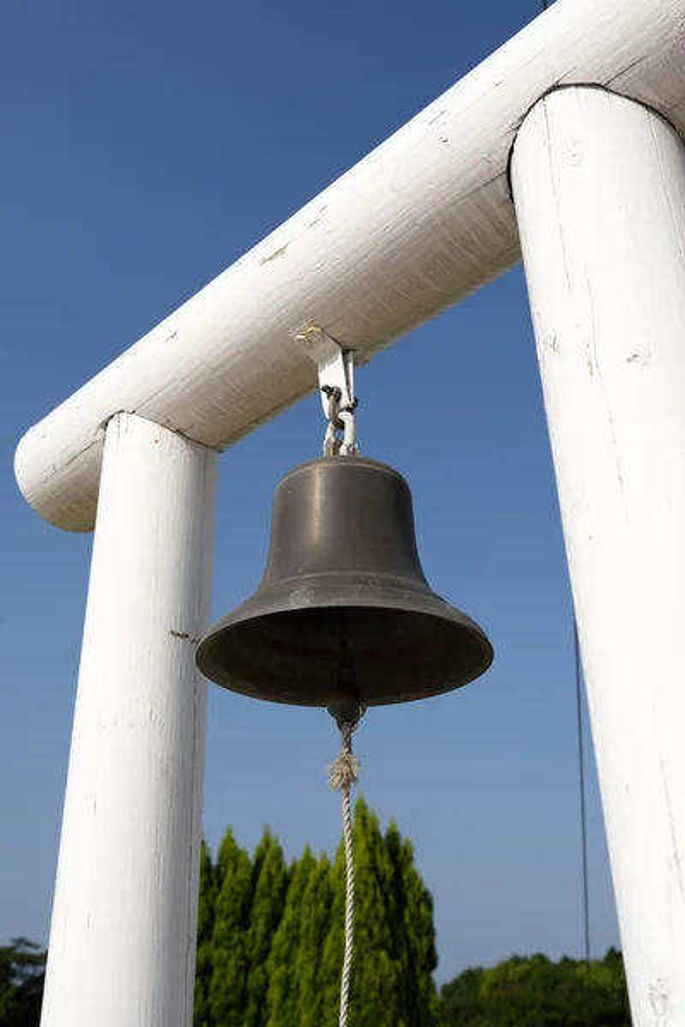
**How far does the bell rim lie from the point of view of this shot?**
Approximately 4.9ft

**Does the camera see the spot at pixel 119,528 from a shorter distance than the rope knot @ 345,764?**
Nope

**Can you estimate how far the rope knot @ 345,764 is from the bell rim @ 345,599?**
Approximately 0.5ft

**is the metal bell bracket nearer to camera compared to the spot at pixel 584,197**
Nope

**Is the camera more than 6ft away from the spot at pixel 639,428?**
Nope

**please estimate depth for the spot at pixel 295,676**
Approximately 5.6ft

